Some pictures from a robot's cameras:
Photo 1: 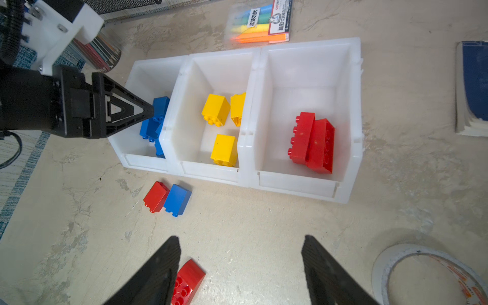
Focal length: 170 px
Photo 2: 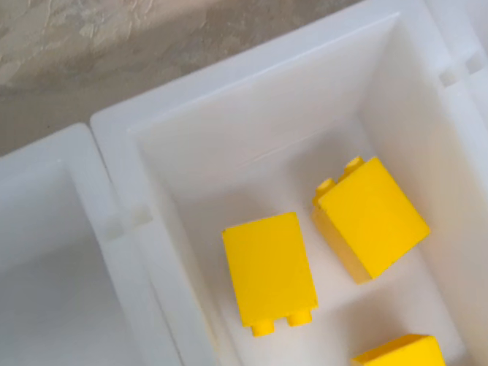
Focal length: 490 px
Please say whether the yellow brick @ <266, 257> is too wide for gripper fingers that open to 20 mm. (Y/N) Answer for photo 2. Y
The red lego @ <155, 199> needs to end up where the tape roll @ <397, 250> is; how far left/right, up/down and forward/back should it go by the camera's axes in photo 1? right 320 mm / down 23 mm / back 108 mm
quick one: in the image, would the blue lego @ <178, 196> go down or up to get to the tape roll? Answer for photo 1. down
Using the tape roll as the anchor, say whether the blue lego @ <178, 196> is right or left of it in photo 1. left
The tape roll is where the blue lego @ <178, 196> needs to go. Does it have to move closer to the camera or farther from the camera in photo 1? closer
